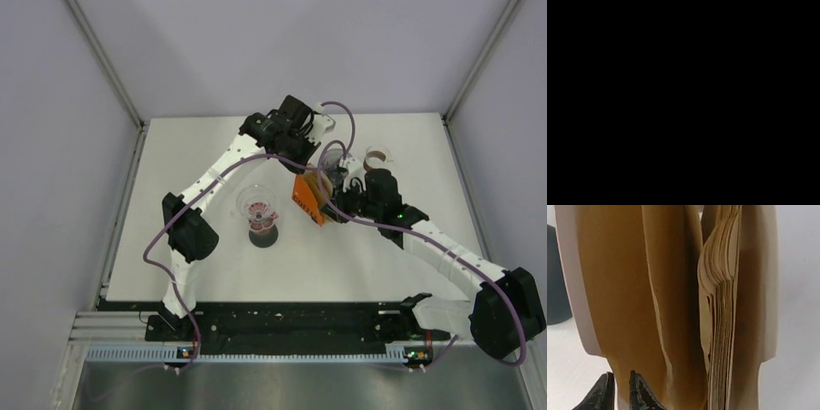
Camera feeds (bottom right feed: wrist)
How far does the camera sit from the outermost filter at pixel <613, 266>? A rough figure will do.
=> ~0.13 m
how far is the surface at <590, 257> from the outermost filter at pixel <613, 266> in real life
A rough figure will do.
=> ~0.01 m
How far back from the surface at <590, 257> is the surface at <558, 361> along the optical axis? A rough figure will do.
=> ~0.19 m
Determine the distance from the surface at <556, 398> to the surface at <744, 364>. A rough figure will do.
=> ~0.22 m
